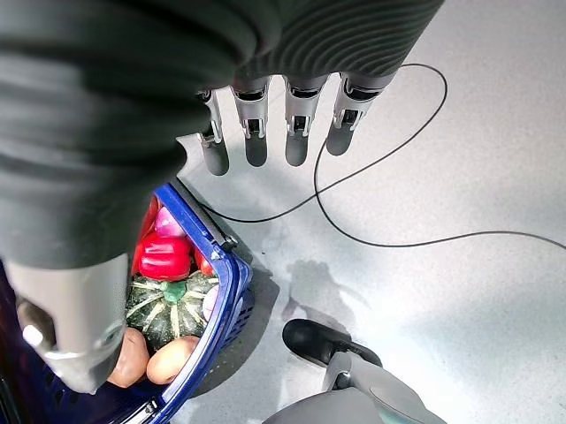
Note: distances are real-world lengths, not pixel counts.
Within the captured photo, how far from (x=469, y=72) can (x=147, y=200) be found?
884 millimetres

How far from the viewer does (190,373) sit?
0.269 metres

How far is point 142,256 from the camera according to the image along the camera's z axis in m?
0.442

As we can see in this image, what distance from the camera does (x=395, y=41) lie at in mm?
77

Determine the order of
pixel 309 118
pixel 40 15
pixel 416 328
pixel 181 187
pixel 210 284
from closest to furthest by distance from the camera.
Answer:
pixel 40 15 → pixel 309 118 → pixel 181 187 → pixel 210 284 → pixel 416 328

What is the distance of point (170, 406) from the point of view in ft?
0.881

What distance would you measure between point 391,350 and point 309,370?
6.46 inches

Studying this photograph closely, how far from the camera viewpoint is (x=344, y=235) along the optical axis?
626 millimetres

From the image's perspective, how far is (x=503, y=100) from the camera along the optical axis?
2.097 ft

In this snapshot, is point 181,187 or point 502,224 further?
point 502,224

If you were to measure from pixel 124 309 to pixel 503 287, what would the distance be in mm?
680

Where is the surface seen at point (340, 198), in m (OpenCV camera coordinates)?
(0.165, -0.065, 0.654)

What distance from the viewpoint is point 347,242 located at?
0.620 m

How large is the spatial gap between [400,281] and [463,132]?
0.375m

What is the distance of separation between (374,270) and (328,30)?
1.904 feet

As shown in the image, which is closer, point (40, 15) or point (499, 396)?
point (40, 15)

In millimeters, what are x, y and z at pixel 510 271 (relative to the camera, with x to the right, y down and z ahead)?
(464, 88, 543)

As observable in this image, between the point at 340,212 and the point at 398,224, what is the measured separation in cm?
12.4

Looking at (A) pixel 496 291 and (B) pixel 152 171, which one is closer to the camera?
(B) pixel 152 171

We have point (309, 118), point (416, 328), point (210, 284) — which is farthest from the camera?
point (416, 328)

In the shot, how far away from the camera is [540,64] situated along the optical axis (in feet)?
2.114

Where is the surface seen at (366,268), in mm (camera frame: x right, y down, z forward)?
(205, 92, 596)

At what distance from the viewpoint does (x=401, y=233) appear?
0.603 meters
